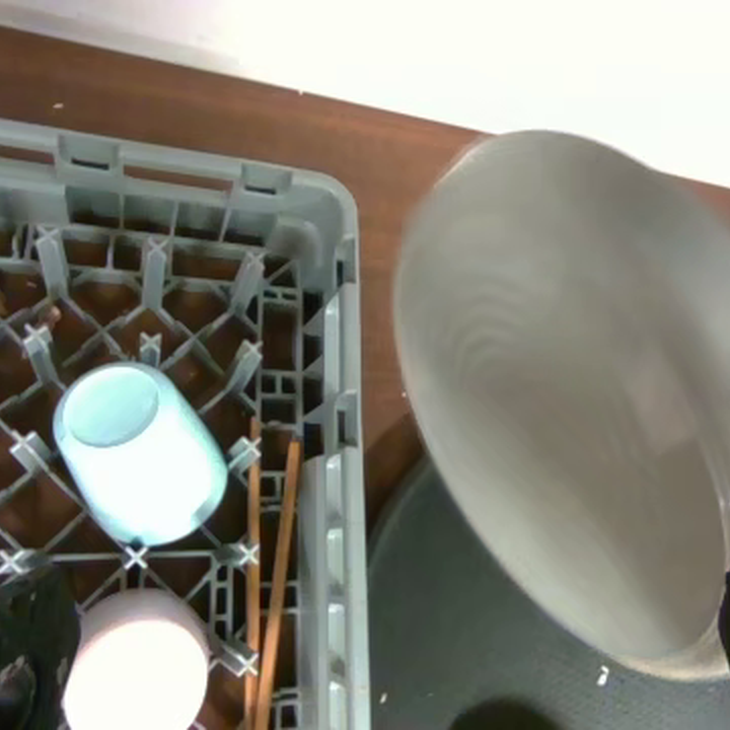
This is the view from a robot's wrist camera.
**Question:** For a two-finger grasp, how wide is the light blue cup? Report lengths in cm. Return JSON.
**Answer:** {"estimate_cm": 6.3}

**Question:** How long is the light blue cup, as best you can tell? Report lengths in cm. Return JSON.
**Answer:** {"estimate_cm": 9.5}

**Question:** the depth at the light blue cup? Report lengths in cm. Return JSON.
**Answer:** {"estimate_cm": 30.1}

